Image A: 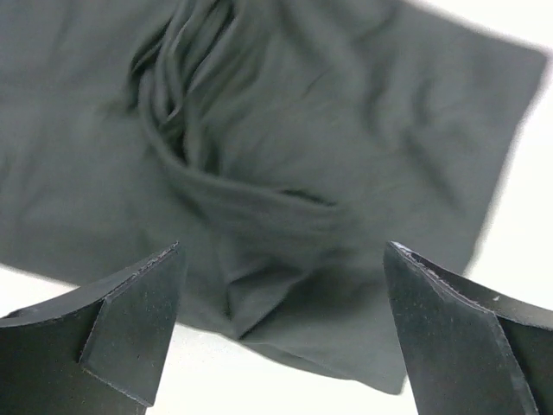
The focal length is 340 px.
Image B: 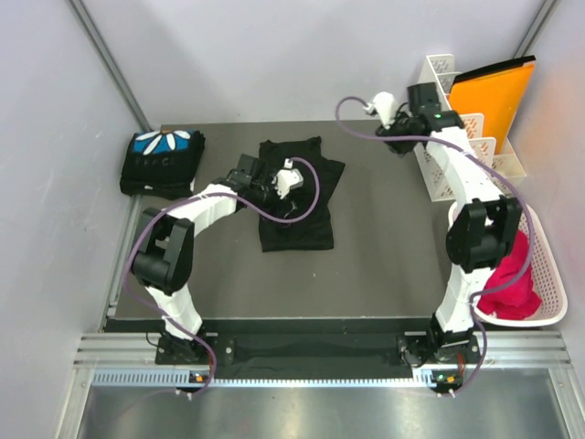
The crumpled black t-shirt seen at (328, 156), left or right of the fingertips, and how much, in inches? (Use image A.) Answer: 1.0 inches to the right
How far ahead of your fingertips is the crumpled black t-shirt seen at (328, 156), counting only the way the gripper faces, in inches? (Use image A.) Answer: Around 2.3 inches
